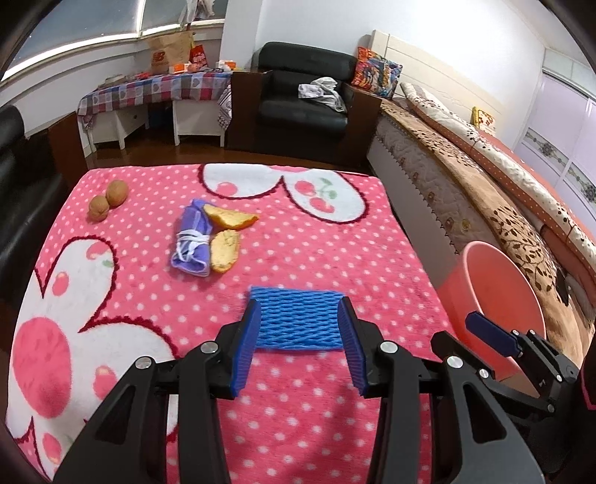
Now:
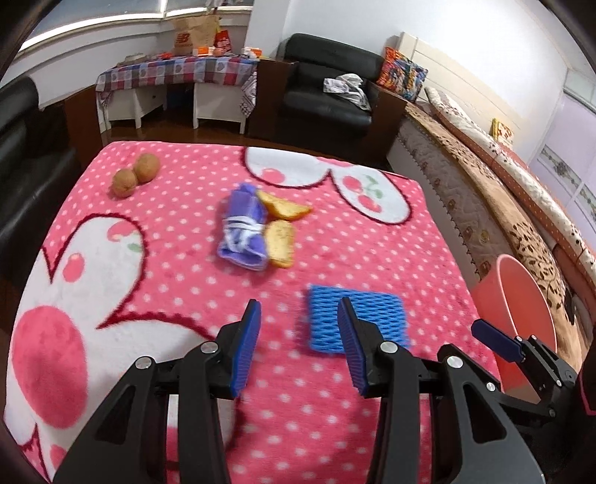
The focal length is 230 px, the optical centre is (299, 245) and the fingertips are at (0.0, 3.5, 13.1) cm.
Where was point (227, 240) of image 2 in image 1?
[178, 252]
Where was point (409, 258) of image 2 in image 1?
[361, 255]
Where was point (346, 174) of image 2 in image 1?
[299, 179]
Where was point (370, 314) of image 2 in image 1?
[308, 312]
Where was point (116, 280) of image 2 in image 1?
[93, 292]
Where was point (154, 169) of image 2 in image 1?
[122, 194]
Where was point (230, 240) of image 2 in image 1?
[180, 252]
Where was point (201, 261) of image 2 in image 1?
[159, 271]
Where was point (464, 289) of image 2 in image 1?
[425, 281]
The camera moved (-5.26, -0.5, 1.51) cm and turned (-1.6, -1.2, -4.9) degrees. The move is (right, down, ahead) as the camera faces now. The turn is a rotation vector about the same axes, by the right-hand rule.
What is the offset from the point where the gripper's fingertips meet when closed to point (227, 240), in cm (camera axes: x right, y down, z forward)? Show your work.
Same point in image 1: (178, 252)
Lens distortion: too large to triangulate
Estimated depth ~ 18.6 cm
Right of the camera ~ -6.0 cm
Down from the camera ~ -0.4 cm
From the fingertips = (right, down, depth) - fingertips = (-6.0, -0.4, 18.6) - (0.0, 3.5, 13.1) = (-6.0, -3.9, 5.5) cm
Between the fingers? no
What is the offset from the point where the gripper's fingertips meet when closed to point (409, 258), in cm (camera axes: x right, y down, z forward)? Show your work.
Same point in image 1: (361, 255)
Lens distortion: too large to triangulate
Estimated depth ~ 25.0 cm
Right of the camera ~ 13.1 cm
Down from the camera ~ 1.6 cm
From the fingertips = (right, down, depth) - fingertips = (13.1, 1.6, 25.0) - (0.0, 3.5, 13.1) = (13.1, -1.9, 11.9) cm
Between the fingers? no
